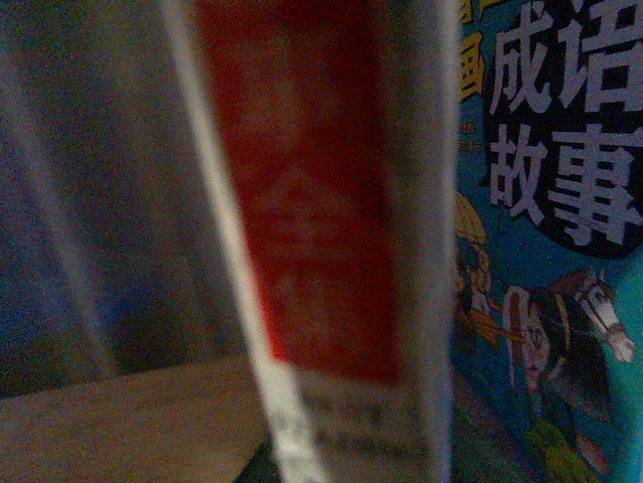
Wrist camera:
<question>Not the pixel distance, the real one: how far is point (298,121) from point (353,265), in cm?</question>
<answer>~4 cm</answer>
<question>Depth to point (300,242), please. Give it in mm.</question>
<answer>95 mm from the camera.</answer>
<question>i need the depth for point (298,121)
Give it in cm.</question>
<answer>I'd estimate 10 cm.</answer>
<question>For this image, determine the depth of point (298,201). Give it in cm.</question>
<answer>10 cm from the camera.</answer>
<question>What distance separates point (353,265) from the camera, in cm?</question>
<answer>Point (353,265) sits about 10 cm away.</answer>
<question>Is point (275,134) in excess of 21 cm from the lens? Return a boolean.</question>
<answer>False</answer>
